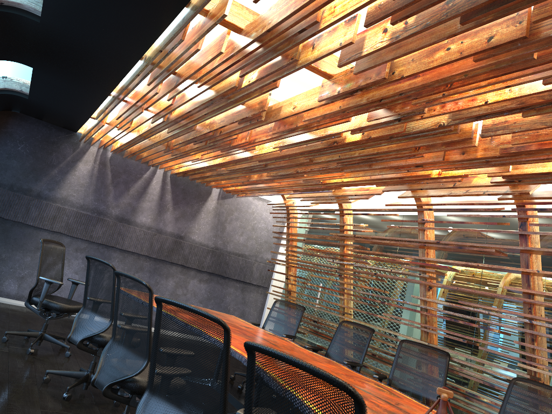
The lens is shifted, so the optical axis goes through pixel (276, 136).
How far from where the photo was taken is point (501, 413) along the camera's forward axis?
13.4 feet

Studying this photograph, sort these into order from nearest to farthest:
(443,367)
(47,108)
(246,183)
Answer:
(443,367) < (47,108) < (246,183)

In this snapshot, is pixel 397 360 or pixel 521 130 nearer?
pixel 521 130

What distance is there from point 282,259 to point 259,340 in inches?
207

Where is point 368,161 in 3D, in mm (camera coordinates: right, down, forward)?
(1015, 284, 5191)

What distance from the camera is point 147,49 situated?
4.10m

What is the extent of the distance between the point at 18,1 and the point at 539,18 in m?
3.88

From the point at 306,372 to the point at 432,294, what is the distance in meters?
4.74

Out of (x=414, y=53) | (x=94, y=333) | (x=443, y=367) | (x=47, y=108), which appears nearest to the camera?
(x=414, y=53)

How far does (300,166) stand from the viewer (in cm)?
616

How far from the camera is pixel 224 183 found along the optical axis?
348 inches

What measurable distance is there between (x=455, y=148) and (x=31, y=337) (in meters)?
5.27

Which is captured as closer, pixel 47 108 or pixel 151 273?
pixel 47 108

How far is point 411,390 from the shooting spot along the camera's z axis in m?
5.07

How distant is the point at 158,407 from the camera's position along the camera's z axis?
8.35 feet

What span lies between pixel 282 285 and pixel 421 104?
25.1ft

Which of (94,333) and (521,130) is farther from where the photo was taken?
(94,333)

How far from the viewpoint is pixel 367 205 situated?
28.4 feet

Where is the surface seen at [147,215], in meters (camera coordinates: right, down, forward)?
(-2.47, 1.53, 9.13)

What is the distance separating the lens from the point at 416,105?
354 centimetres

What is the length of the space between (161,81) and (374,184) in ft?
10.1

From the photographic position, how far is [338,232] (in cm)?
928

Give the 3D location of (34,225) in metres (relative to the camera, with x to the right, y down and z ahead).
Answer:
(-4.16, 1.54, 8.16)
